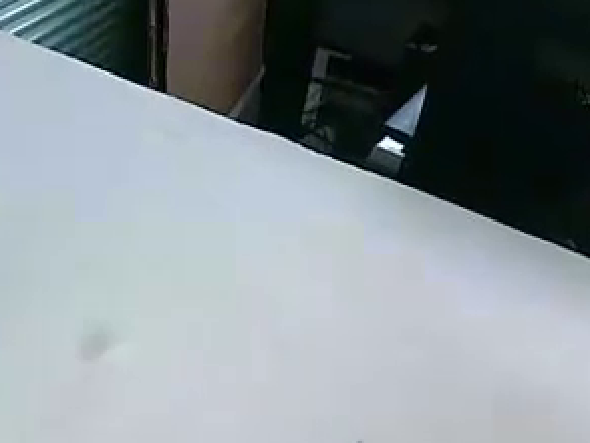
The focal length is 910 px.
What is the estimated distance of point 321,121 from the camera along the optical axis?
1.62 meters

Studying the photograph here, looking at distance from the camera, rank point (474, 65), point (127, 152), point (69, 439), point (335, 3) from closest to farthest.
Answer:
point (69, 439)
point (127, 152)
point (474, 65)
point (335, 3)

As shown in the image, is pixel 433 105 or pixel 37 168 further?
pixel 433 105

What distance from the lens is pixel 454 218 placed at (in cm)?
50.0

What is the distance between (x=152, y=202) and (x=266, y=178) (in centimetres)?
6.6

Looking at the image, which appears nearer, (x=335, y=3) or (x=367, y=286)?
(x=367, y=286)

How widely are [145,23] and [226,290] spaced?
754mm

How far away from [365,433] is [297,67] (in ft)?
4.11

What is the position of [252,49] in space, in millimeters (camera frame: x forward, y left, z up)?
(1434, 62, 261)

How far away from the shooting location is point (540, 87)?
0.61 meters

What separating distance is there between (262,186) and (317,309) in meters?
0.09

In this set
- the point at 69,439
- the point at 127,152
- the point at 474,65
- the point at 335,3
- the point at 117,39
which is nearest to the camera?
the point at 69,439

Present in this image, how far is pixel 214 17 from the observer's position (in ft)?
4.01

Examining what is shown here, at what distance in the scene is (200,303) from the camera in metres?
0.41

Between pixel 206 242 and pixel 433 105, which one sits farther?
pixel 433 105

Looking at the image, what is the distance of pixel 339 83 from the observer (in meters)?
1.59

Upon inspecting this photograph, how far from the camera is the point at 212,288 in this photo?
42.2 cm

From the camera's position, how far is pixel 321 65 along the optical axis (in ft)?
5.17

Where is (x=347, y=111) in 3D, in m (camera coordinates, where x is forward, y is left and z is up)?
(1.605, -0.092, 0.191)

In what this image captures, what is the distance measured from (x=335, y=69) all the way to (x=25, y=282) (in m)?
1.23

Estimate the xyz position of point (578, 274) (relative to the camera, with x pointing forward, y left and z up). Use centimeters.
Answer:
(48.1, -15.4, -2.9)

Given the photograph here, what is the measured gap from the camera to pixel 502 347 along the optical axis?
1.388 feet

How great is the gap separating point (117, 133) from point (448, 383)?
0.739 ft
